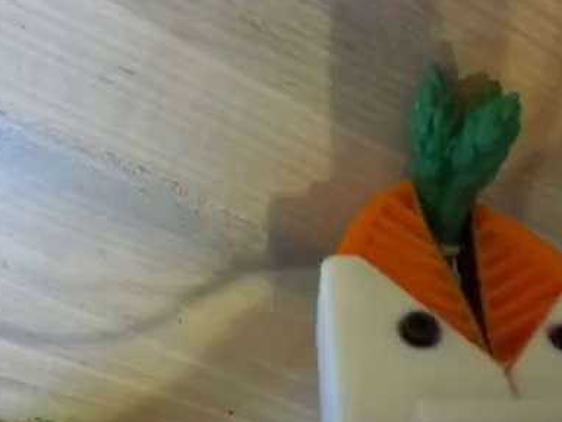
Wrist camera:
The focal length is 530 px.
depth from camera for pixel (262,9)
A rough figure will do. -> 17 centimetres.
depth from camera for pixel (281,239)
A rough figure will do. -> 20 centimetres.
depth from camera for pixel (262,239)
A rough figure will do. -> 20 centimetres.
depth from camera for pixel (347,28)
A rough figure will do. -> 17 centimetres.
